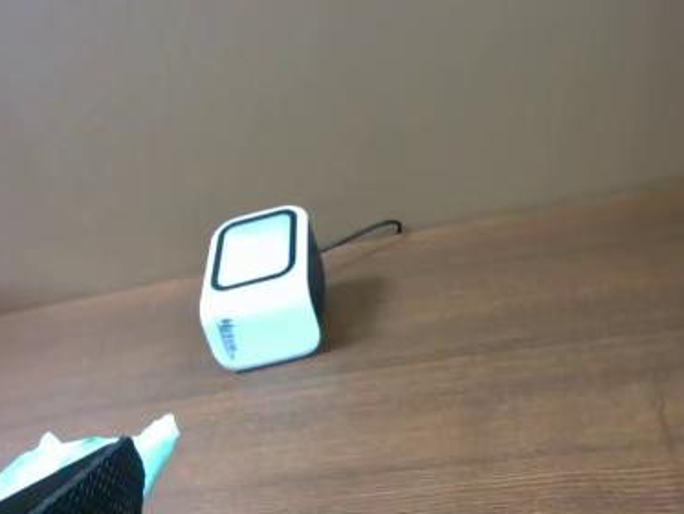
Prompt: How far into the scene is the point at (466, 217), counting from the camera? Give it in cm.
Response: 61.9 centimeters.

Prompt: the depth at the point at (129, 412)? Give it in cm.
Response: 49.4 centimeters.

Prompt: Give me the depth of the point at (275, 513). Give it in cm.
Response: 34.7 centimeters.

Prompt: What's the distance to the point at (349, 83) from the camera position? Give it in cm.
Response: 57.8 centimeters.

Prompt: Find which of the point at (617, 465) and the point at (206, 230) lies farther from the camera.
Response: The point at (206, 230).

Prompt: How far is the point at (63, 368) from me, looking through this camera? Give it in cm.
Response: 60.5 centimeters.

Prompt: Say how far the point at (206, 230) is from the point at (349, 83). Give it in cm.
Response: 23.6 centimeters.

